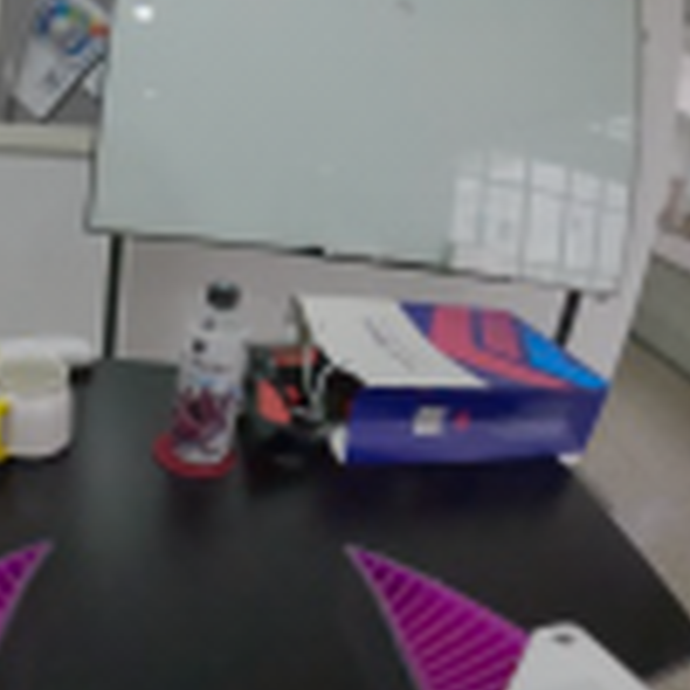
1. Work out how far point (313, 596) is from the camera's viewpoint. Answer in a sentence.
From the viewpoint of this photo, point (313, 596) is 18.9 in away.
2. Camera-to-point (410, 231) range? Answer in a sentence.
The camera depth at point (410, 231) is 45.5 in.
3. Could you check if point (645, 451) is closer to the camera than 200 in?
Yes.
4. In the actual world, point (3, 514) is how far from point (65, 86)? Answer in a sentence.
The straight-line distance between point (3, 514) and point (65, 86) is 44.5 in.
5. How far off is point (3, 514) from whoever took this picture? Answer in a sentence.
The range from the camera to point (3, 514) is 18.0 in.
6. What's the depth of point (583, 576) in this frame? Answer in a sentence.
Looking through the camera, point (583, 576) is about 22.7 in away.
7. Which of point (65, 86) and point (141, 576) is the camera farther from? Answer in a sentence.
Between point (65, 86) and point (141, 576), the object deeper in the scene is point (65, 86).
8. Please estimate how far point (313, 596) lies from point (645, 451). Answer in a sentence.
As the crow flies, point (313, 596) to point (645, 451) is 114.3 in.
